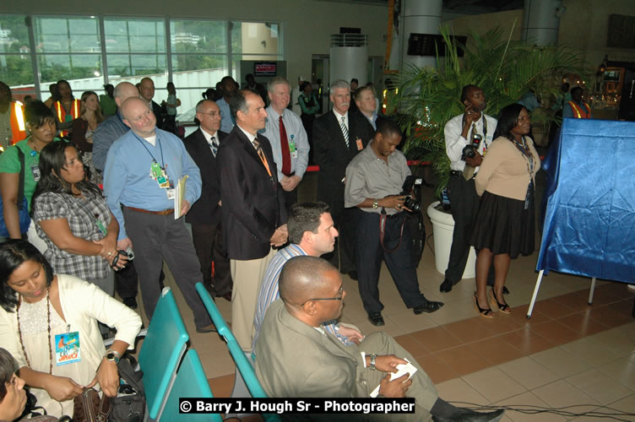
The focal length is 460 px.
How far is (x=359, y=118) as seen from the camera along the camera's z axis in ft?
15.0

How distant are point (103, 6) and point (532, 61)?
539 inches

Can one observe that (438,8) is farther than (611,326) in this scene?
Yes

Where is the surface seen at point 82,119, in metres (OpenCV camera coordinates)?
(-2.66, -1.03, 5.17)

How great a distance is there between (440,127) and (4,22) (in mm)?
14308

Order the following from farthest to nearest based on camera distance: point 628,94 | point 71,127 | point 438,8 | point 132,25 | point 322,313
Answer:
point 132,25 > point 628,94 > point 438,8 > point 71,127 > point 322,313

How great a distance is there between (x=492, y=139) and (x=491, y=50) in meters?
1.09

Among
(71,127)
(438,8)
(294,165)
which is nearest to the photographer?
(294,165)

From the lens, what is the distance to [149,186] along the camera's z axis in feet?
10.2

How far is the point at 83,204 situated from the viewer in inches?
110

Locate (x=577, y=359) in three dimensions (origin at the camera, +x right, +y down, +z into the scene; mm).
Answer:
(1870, 1073, 3295)

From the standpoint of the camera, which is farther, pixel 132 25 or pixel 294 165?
pixel 132 25

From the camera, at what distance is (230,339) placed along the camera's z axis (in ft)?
5.67

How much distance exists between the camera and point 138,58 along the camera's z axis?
49.6 feet

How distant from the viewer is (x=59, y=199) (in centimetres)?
265

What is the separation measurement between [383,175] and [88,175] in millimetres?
2104

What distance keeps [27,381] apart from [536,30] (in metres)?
14.4

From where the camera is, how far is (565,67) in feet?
14.9

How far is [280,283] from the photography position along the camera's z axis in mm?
1856

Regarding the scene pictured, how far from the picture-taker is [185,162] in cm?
343

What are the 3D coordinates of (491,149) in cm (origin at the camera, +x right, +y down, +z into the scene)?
(135, -48, 356)

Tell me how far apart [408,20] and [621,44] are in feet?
31.1

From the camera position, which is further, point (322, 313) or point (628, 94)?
point (628, 94)
